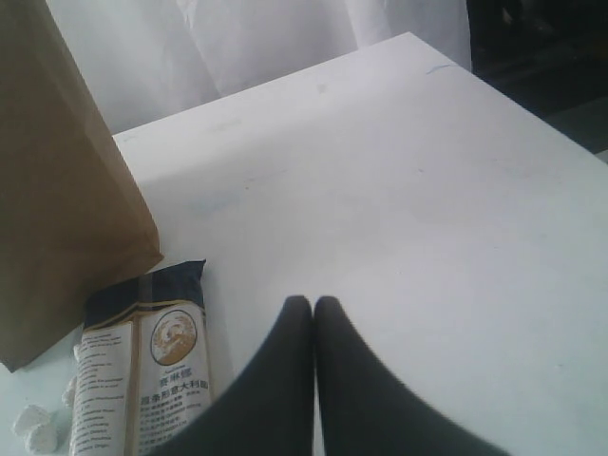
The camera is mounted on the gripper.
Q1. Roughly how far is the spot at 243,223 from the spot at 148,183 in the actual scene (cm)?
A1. roughly 16.5 centimeters

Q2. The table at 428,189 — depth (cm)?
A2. 40.3 centimeters.

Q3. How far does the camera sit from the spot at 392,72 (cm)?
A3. That's 60.5 centimeters.

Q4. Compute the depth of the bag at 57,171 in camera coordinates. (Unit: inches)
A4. It's 13.0 inches away.

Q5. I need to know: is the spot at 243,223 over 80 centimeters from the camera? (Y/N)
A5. N.

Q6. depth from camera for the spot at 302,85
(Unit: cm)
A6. That's 64.6 centimeters.

